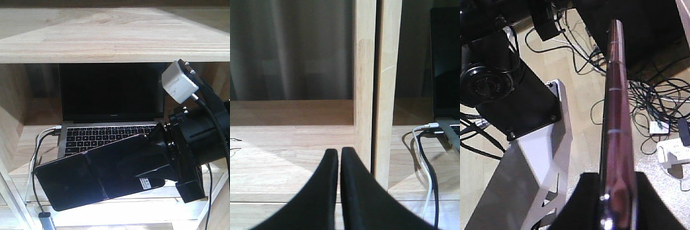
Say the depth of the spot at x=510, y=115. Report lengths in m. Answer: 0.55 meters.
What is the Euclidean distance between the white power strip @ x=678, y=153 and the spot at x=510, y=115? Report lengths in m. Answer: 0.83 meters.
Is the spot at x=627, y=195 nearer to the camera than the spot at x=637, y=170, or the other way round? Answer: The spot at x=627, y=195.
